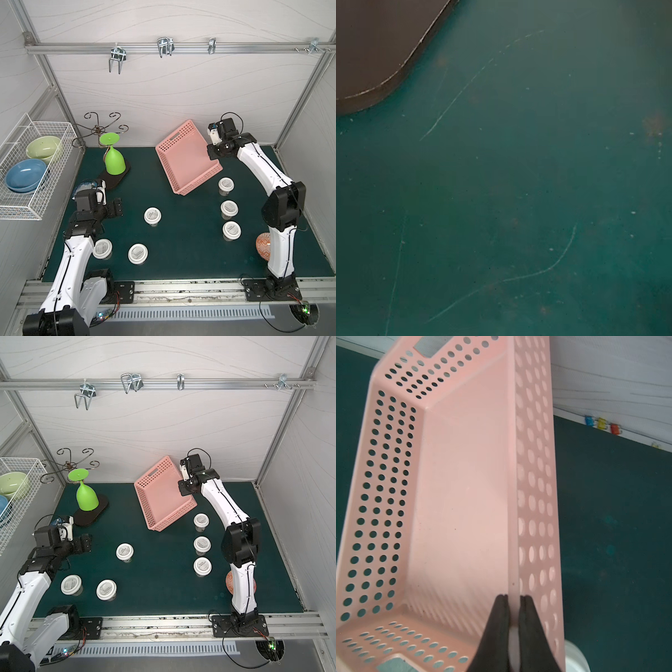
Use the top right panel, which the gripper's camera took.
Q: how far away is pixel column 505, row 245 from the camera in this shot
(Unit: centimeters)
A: Depth: 25.3 centimeters.
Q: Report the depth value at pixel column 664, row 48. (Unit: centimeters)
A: 33.8 centimeters.
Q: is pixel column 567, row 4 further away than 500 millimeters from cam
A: Nope.
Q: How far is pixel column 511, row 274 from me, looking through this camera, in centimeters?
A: Roughly 24.7 centimeters from the viewpoint.
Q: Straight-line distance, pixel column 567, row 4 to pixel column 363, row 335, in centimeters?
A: Just about 26.9 centimeters.
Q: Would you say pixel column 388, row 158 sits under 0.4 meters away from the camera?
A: Yep.
